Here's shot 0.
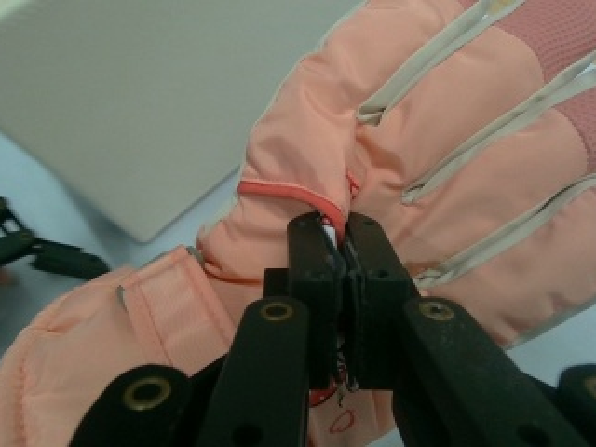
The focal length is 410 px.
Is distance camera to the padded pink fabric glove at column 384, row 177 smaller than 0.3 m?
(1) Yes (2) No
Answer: 1
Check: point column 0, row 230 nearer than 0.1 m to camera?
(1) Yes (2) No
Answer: 2
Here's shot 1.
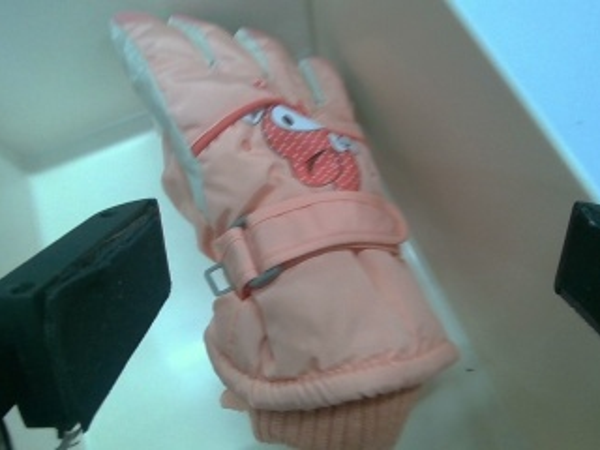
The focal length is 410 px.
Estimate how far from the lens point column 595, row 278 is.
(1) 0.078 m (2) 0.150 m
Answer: 1
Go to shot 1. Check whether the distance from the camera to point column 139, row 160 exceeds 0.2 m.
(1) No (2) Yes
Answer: 2
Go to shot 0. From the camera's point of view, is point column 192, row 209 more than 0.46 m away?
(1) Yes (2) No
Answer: 2
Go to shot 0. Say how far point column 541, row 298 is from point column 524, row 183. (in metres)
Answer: 0.029 m
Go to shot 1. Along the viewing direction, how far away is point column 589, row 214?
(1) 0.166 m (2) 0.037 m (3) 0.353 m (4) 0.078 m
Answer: 4
